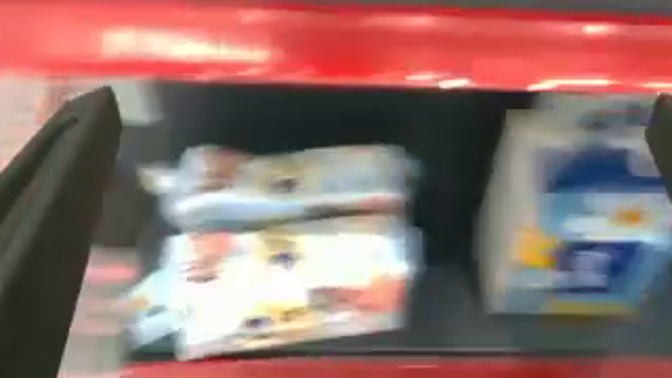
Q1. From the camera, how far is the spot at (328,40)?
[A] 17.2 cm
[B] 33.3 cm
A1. B

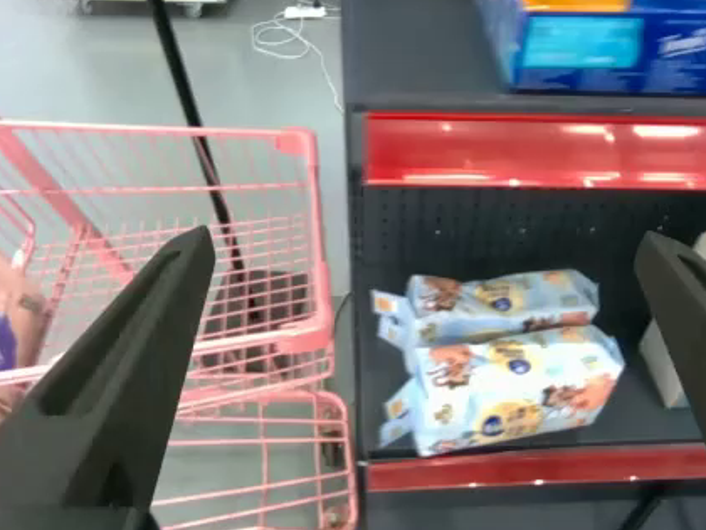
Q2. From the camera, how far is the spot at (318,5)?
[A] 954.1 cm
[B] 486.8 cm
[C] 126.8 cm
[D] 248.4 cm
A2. D

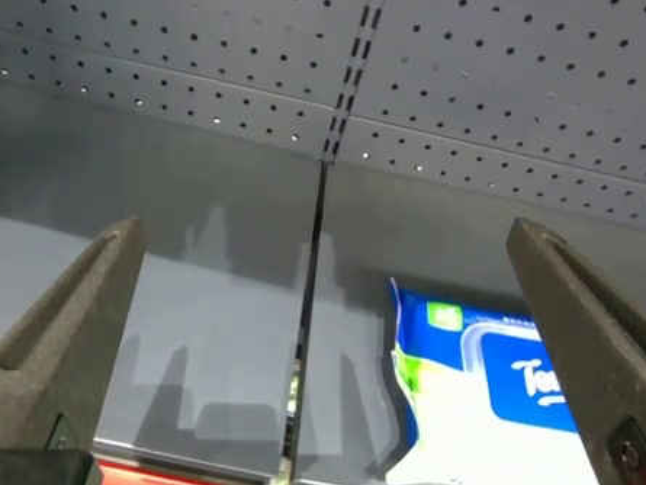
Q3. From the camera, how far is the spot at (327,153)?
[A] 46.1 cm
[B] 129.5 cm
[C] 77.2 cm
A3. A

